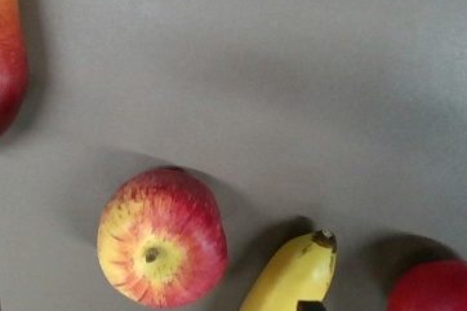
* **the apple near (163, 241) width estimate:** 6.8 cm
